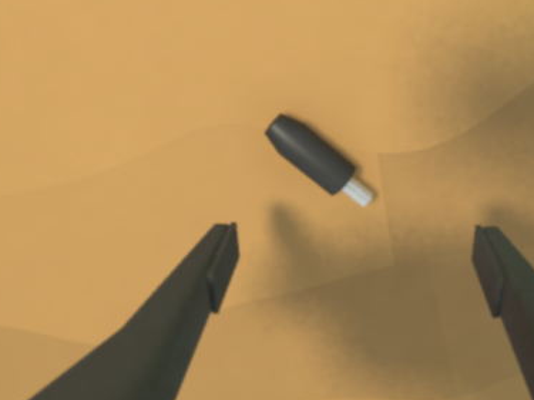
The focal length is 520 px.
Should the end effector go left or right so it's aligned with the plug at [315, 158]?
I'd say left.
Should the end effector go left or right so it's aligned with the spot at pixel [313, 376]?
I'd say left.
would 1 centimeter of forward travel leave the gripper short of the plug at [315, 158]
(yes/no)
Yes.
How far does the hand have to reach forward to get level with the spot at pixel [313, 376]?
Roughly 32 millimeters ahead of the tips.
